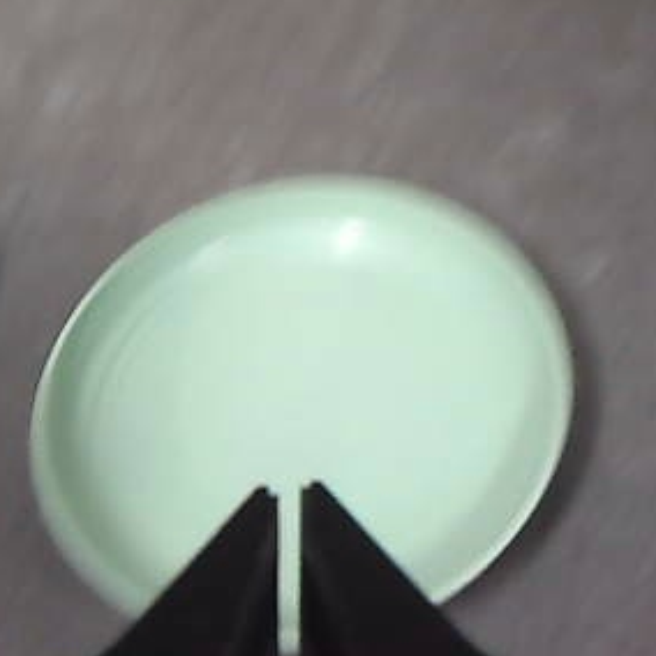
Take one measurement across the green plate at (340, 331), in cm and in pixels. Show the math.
Physical size ≈ 20.1 cm
Edges: (38, 494), (560, 322)
Size in the image = √((560 − 38)² + (494 − 322)²) = 550 px
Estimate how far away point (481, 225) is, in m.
0.45
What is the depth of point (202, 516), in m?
0.39
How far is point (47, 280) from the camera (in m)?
0.48
